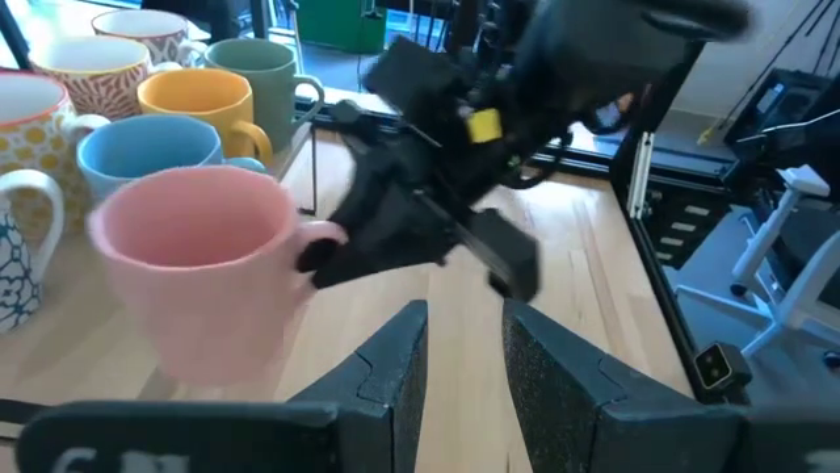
In a top-to-bottom list of what's in the photo, would the handle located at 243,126 be placed ahead of the blue-patterned mug located at 21,264? Answer: Yes
If the image were mirrored left-to-right, which side would the blue-patterned mug located at 21,264 be on relative to the pink mug located at 200,235, left or right? Answer: Right
When swapping the blue-patterned mug located at 21,264 and the handle, which object travels toward the right of the frame: the blue-patterned mug located at 21,264 or the handle? Answer: The blue-patterned mug
If a ripple spread out evenly in all directions from the camera, which object would it pass second, the handle or the pink mug located at 200,235? Answer: The handle
If the gripper pushed the handle sideways away from itself, which way would the handle slide, right or left, from the camera's view? Answer: Left
If the two objects were slid sideways until they lined up along the camera's line of sight, which would be blocked from view, the handle or the pink mug located at 200,235? Answer: The handle
